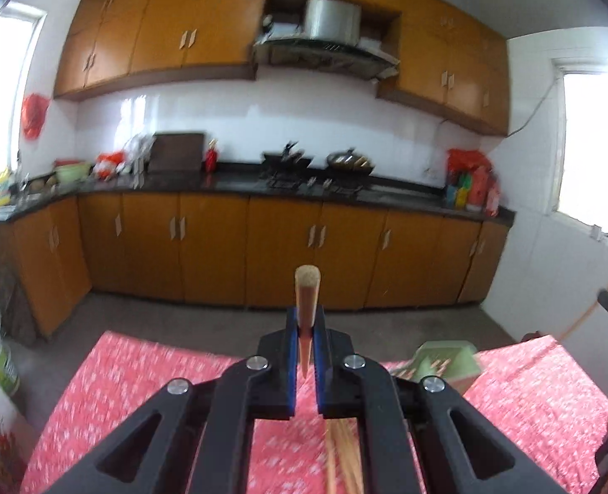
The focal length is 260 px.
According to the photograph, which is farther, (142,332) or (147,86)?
(147,86)

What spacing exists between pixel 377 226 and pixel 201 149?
1263 millimetres

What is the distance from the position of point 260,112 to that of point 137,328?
159.4cm

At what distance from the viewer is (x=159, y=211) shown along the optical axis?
1215 mm

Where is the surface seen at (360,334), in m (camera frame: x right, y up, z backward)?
(0.337, -0.520, -1.447)

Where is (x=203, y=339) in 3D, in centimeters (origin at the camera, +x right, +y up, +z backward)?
(-54.0, -49.3, -124.0)

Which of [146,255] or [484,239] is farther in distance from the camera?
[484,239]

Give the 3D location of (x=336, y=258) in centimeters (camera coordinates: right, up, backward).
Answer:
(18.4, -6.3, -144.7)

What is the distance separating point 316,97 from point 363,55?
0.525m

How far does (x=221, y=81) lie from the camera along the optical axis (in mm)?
1480

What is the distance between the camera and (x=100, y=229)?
1.198 m

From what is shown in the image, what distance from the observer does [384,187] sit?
1.884 m

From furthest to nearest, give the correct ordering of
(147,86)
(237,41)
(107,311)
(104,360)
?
(147,86), (107,311), (237,41), (104,360)

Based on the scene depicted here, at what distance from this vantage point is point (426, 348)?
0.293 meters

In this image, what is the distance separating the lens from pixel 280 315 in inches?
61.17

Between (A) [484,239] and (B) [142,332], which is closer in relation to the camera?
(B) [142,332]

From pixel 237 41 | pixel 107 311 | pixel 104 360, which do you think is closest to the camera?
pixel 104 360

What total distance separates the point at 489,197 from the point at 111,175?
2.806 metres

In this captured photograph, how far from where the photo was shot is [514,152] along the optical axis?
142.9 cm

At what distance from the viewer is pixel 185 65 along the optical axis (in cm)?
110.7

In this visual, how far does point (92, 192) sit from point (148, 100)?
85.4 cm

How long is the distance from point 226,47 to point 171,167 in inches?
35.42

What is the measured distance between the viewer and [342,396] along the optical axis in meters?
0.067
